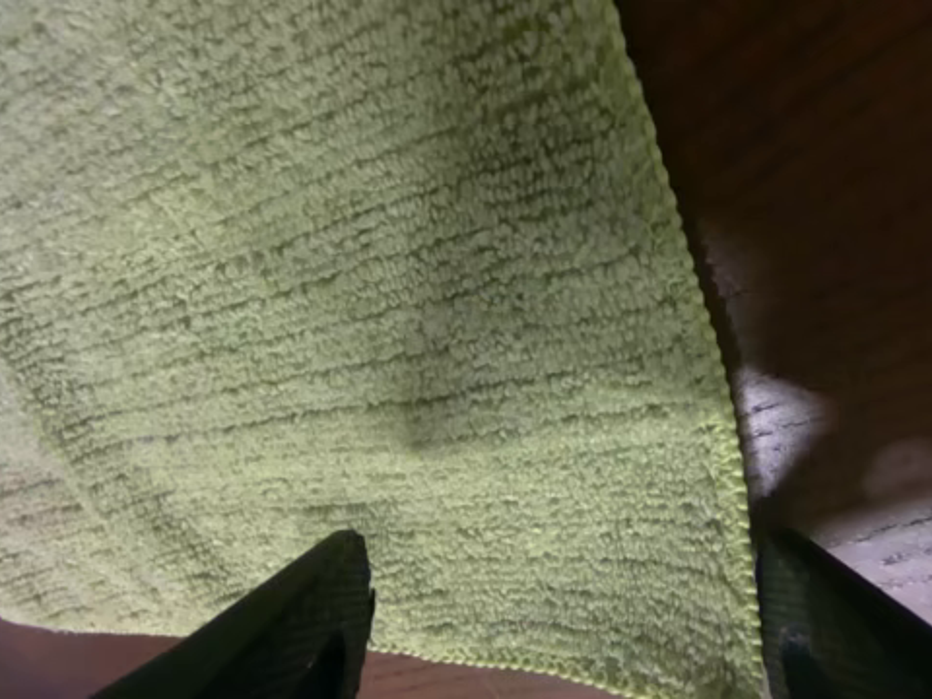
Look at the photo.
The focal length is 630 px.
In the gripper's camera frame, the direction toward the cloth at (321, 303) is up.
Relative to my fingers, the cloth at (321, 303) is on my left.
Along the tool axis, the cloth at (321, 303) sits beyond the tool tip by 23 mm.
